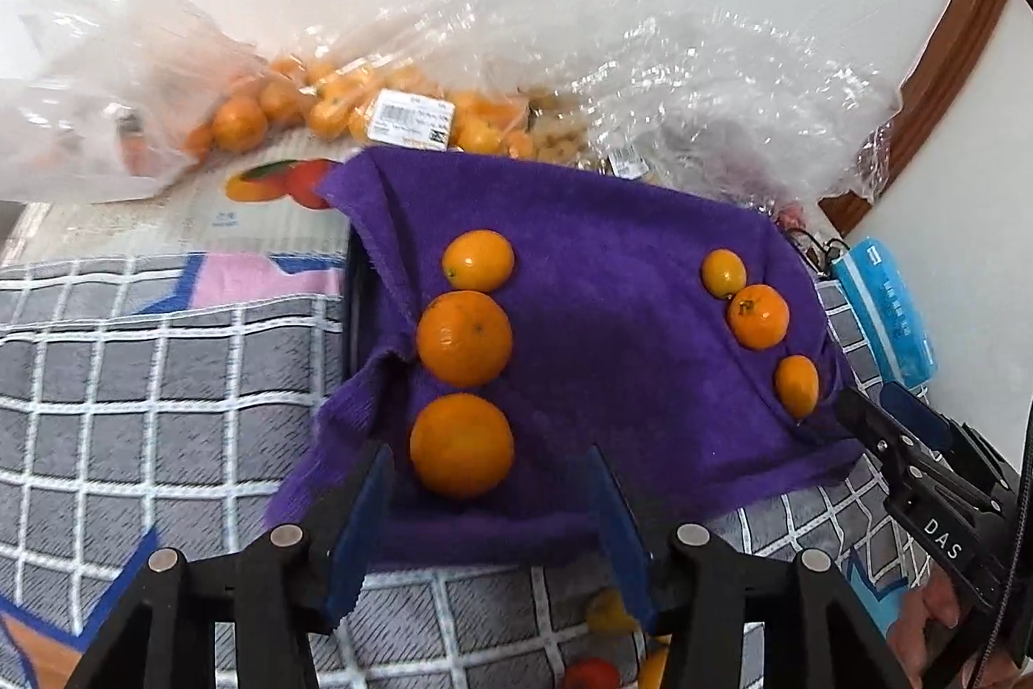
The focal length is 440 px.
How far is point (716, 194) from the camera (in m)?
0.313
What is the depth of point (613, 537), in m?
0.088
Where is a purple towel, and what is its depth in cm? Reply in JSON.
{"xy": [629, 359], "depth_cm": 23.1}
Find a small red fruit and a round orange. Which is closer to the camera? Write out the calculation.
Small red fruit: at (589, 682), depth ~ 12.9 cm
Round orange: at (458, 440), depth ~ 15.5 cm
Comparison: 12.9 < 15.5
Answer: small red fruit
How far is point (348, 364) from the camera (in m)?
0.163
